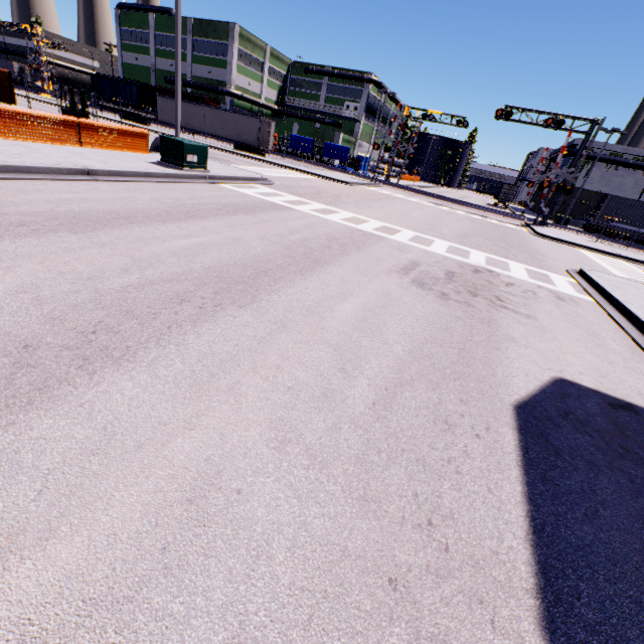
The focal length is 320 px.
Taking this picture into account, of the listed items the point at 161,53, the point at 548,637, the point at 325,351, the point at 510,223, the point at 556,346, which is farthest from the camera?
the point at 161,53

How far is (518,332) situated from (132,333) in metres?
6.44

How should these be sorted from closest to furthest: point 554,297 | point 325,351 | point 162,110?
point 325,351, point 554,297, point 162,110

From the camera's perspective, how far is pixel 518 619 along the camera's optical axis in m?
1.98

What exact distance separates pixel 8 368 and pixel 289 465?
2.62m

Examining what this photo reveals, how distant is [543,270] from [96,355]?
14.4 metres

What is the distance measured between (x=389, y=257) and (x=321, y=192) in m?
11.9

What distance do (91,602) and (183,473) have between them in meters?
0.79

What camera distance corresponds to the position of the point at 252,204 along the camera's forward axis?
456 inches

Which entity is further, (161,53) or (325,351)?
(161,53)

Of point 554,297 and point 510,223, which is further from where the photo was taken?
point 510,223

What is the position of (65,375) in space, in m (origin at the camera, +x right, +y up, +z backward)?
(-2.31, -0.49, -2.91)

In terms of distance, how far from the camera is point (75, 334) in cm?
343

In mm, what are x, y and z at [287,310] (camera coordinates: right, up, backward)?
(-533, 178, -4945)

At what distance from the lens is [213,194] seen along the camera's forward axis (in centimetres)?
1173

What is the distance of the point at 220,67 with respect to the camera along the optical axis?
4922cm

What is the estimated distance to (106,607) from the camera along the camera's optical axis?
1.64 meters

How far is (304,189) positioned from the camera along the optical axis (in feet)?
61.6

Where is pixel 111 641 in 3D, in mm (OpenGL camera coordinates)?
(-1011, -1532, -1544)

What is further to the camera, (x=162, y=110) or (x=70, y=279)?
(x=162, y=110)

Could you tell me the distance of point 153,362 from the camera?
330 centimetres

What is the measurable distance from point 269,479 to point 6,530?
152 centimetres

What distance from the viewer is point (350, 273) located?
282 inches
